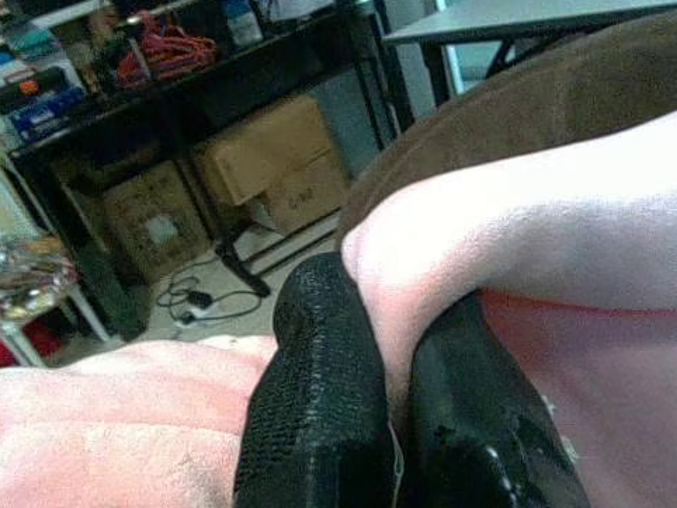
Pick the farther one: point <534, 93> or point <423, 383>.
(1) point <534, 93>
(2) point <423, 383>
(1)

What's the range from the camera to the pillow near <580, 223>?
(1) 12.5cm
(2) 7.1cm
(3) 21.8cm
(2)

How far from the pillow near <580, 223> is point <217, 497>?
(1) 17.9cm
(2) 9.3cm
(2)

